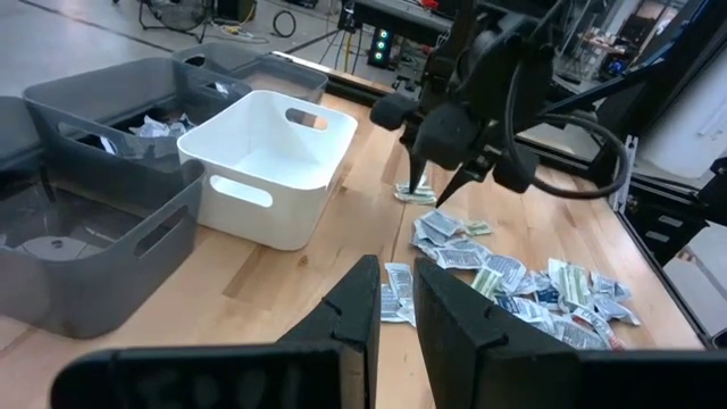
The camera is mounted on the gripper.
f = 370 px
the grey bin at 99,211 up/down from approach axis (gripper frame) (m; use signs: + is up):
-0.07
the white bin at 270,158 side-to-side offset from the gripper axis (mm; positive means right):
-142
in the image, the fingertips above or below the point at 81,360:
above
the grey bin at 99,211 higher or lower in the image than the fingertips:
higher
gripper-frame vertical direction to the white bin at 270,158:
down
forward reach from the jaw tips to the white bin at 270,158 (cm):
40
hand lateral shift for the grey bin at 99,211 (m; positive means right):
-0.27
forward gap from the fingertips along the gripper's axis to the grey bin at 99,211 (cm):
23
